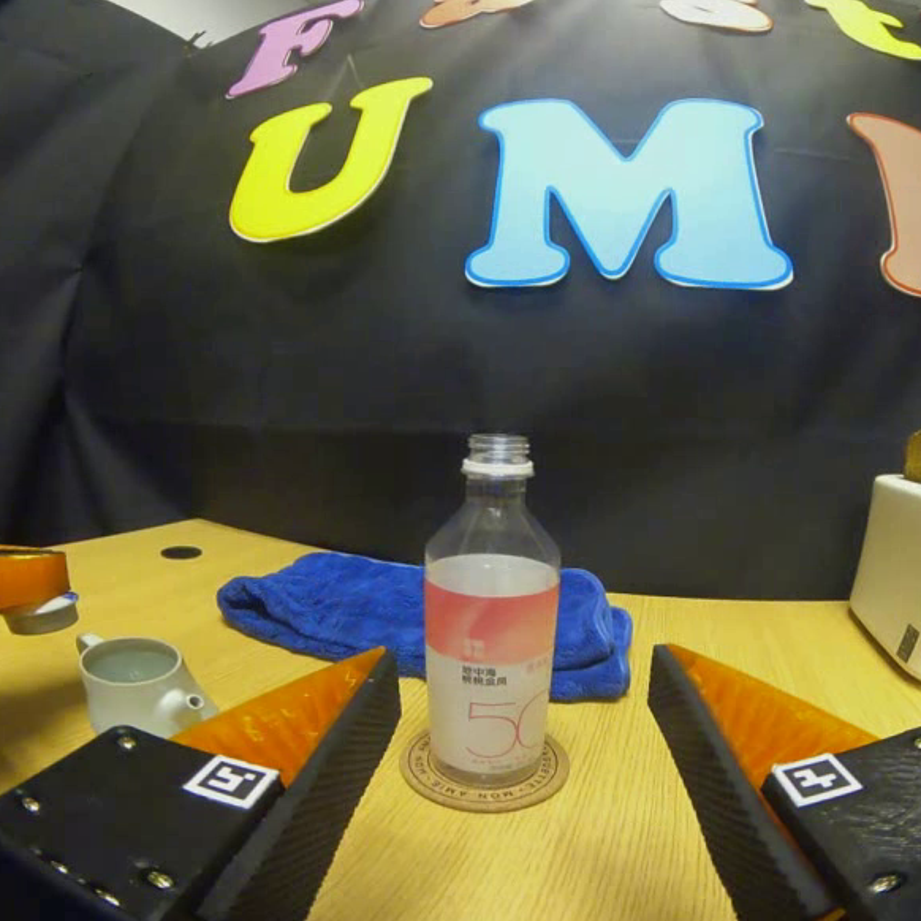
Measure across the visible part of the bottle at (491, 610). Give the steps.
True span ≈ 5.2 cm
Edge pixels: (424, 610), (556, 610)
Span in the image = 556 - 424 = 132 px
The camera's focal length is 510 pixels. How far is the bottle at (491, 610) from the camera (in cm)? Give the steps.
Distance = focal length × true span / span in the image = 510 × 5.2 / 132 = 20.1 cm
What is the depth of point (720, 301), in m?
0.477
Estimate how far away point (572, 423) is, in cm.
52.2
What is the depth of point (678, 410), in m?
0.493
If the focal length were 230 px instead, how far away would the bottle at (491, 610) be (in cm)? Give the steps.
Distance = focal length × true span / span in the image = 230 × 5.2 / 132 = 9.1 cm
